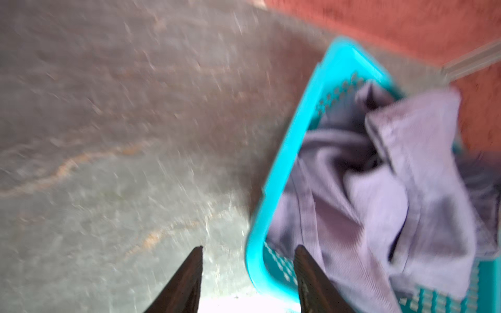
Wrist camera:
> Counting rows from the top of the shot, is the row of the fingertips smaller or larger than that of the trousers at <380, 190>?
larger
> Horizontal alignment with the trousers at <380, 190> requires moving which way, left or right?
right
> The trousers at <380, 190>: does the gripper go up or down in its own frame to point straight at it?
down
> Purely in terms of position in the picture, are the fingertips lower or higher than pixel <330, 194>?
lower
